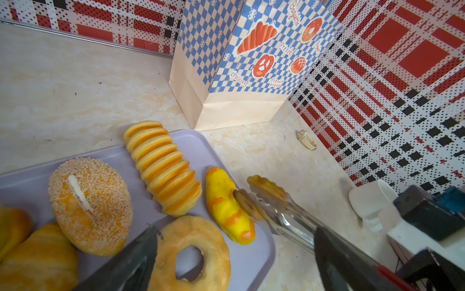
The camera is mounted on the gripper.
> So how far is the croissant at pixel (264, 32) from the yellow loaf at pixel (167, 175)?
[A] 47cm
[B] 179cm
[C] 92cm
[D] 24cm
D
> What depth does the camera see the yellow loaf at pixel (167, 175) at?
[A] 143cm
[B] 23cm
[C] 42cm
[D] 77cm
B
> From the image, estimate how long the seeded bun at pixel (91, 198) really is.
[A] 5cm
[B] 11cm
B
